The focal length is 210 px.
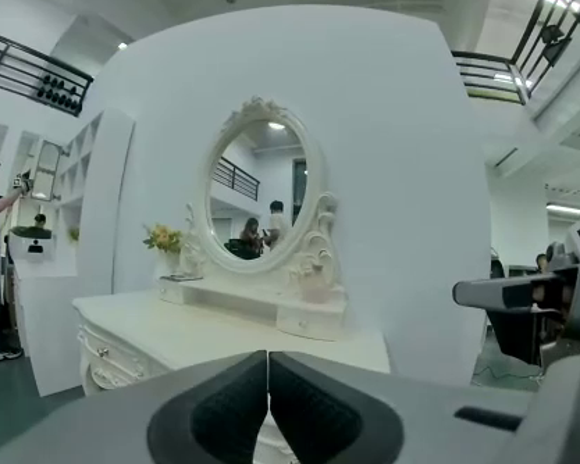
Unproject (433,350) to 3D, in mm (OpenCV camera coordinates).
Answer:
(446, 346, 525)

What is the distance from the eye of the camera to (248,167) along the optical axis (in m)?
0.832

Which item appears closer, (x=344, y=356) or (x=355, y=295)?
(x=344, y=356)

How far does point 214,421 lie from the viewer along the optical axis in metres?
0.053

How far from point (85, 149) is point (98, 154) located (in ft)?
0.856

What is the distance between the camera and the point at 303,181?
731 mm

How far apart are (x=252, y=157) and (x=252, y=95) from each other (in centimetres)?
33.7

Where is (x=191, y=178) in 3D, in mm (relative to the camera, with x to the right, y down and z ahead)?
(-470, -268, 936)

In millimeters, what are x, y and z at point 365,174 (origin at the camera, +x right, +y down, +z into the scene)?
(247, -190, 675)

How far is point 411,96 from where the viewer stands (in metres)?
0.653

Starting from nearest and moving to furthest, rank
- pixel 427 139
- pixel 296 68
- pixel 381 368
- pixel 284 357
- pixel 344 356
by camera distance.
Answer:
pixel 284 357 → pixel 381 368 → pixel 344 356 → pixel 427 139 → pixel 296 68

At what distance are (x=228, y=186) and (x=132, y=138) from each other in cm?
106.8

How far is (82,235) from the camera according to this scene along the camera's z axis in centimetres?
91.4

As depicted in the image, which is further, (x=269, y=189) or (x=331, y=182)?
(x=269, y=189)

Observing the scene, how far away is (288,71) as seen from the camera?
2.741 feet

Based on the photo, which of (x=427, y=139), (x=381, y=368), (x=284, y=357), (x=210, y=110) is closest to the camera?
(x=284, y=357)

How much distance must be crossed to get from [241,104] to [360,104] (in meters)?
0.471

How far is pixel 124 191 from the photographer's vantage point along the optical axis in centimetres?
116.0

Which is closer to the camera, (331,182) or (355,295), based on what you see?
(355,295)

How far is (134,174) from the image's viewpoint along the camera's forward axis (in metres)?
1.142

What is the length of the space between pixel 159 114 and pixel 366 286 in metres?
1.525

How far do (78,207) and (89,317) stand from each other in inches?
51.78

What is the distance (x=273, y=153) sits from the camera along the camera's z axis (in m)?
0.798
